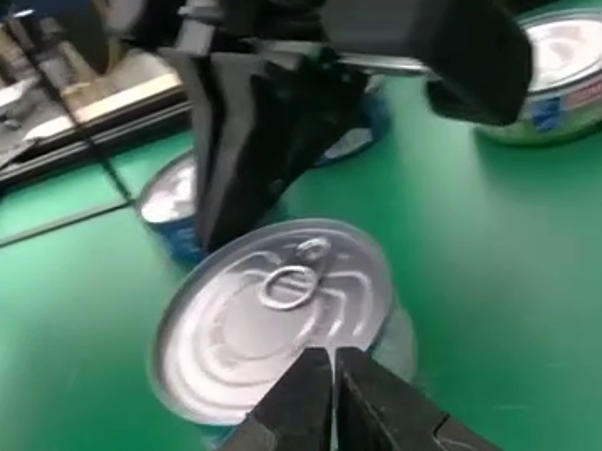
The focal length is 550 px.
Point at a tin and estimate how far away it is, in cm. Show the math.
Location: (278, 323)
Endpoints: (151, 366), (393, 284)
Apparent size = sqrt((393 - 151)^2 + (366 - 284)^2) = 256 px
True size: about 8.2 cm
Distance = focal length * true size / apparent size = 550 * 8.2 / 256 = 17.6 cm
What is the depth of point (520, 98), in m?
0.160
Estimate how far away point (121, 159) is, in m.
0.497
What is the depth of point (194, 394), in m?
0.163
